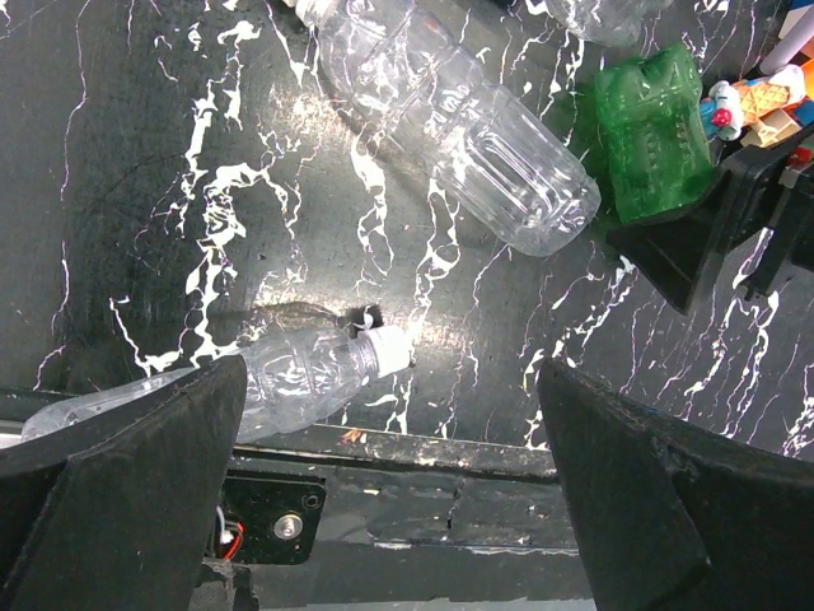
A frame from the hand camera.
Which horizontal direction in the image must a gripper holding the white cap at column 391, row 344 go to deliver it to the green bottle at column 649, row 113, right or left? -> Right.
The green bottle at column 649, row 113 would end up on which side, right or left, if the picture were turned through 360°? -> Right.
